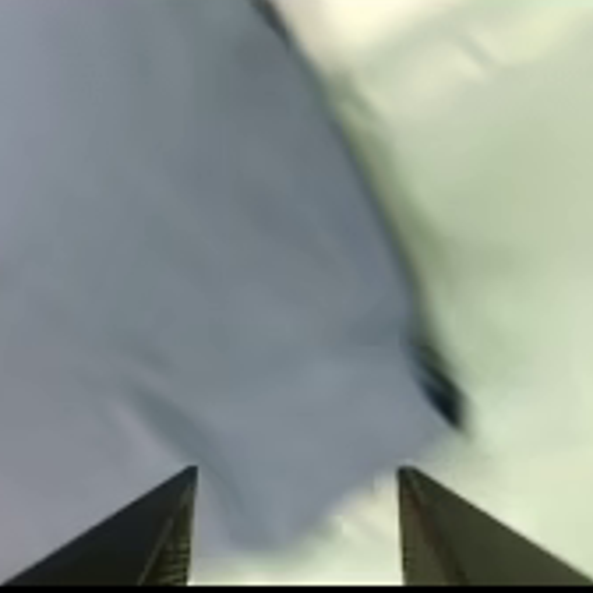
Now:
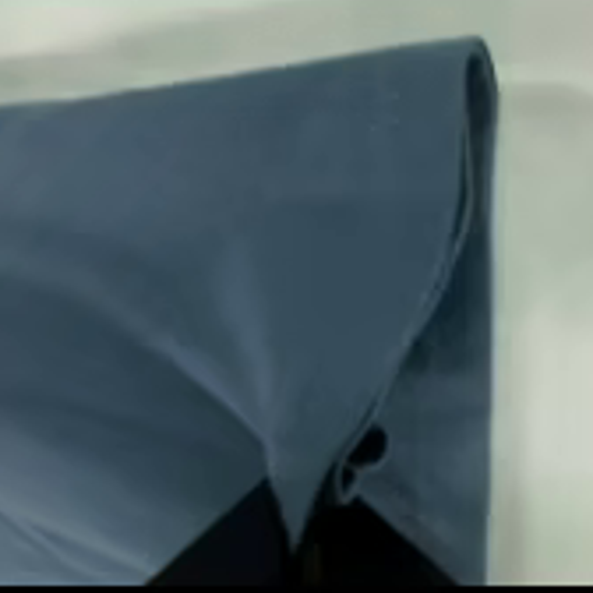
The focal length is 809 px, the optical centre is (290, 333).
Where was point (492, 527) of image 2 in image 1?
out of view
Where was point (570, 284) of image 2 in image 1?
out of view
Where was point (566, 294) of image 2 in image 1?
out of view
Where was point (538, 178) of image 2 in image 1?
out of view
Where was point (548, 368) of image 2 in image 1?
out of view
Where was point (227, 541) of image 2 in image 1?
on the gripper
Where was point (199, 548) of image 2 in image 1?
on the gripper
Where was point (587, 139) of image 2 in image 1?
out of view
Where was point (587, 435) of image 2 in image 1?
out of view
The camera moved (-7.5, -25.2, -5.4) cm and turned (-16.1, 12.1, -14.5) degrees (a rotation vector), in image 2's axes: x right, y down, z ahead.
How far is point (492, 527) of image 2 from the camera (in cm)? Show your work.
In image 1: out of view, so can't triangulate
Depth by eye ~ 23.2 cm
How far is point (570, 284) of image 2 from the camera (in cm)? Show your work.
In image 1: out of view, so can't triangulate
Depth by eye ~ 18.9 cm
